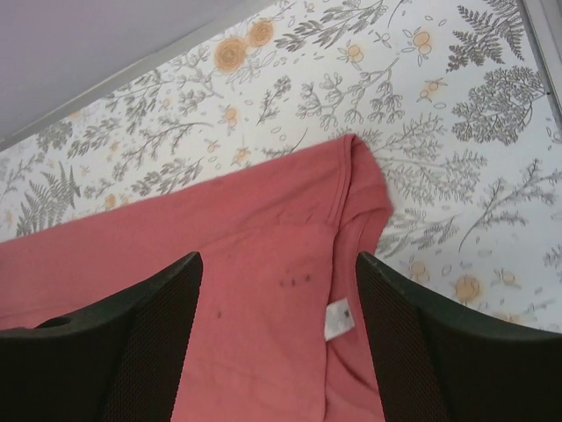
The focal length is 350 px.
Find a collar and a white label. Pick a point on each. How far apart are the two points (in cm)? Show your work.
Collar: at (356, 167), depth ≈ 30.3 cm
White label: at (336, 318), depth ≈ 29.6 cm
Gap in the image plane ≈ 13.2 cm
Depth gap = 30.3 − 29.6 = 0.7 cm
Distance = √(gap in the image plane² + depth gap²) = √(13.2² + 0.7²) = 13.2 cm
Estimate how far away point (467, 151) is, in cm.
27.2
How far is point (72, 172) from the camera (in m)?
0.47
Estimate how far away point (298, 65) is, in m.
0.34
